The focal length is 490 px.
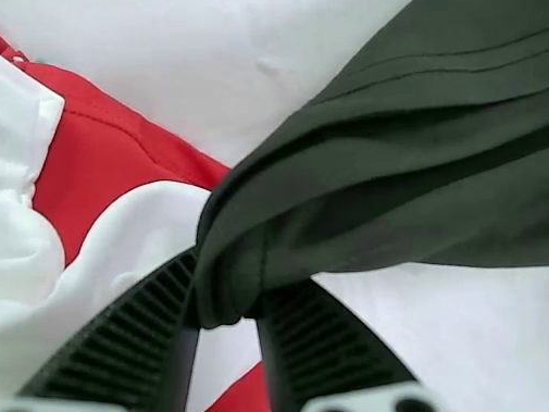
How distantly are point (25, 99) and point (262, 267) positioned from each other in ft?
0.340

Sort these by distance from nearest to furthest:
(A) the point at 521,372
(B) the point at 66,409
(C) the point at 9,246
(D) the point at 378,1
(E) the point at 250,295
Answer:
(B) the point at 66,409, (E) the point at 250,295, (C) the point at 9,246, (D) the point at 378,1, (A) the point at 521,372

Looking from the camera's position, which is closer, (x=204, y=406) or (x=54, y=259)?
(x=54, y=259)

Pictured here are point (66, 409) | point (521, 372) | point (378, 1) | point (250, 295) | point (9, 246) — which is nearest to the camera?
point (66, 409)

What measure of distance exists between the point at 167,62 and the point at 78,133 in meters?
0.050

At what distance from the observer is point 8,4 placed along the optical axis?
201mm

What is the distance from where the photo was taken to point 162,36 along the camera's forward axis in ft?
0.642

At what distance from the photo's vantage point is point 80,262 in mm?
143

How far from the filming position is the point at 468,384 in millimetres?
214

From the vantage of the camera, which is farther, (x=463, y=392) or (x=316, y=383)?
(x=463, y=392)

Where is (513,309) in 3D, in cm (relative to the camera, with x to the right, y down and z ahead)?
(9.6, 4.2, 20.5)

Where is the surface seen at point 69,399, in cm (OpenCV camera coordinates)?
(-3.3, 3.1, 8.0)

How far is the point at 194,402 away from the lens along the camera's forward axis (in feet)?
0.613

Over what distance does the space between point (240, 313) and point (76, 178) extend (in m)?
0.083

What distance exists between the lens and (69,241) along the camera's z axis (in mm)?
155

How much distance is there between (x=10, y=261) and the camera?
0.140 m

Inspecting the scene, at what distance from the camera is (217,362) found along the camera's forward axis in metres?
0.186

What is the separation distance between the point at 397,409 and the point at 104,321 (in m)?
0.056

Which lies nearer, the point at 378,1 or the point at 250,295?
the point at 250,295

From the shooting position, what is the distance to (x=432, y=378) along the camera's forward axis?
0.216 metres

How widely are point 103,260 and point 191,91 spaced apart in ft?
0.274

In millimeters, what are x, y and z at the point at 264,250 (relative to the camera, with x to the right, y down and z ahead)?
(-2, 11, 122)

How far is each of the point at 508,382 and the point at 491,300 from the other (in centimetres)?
3.7
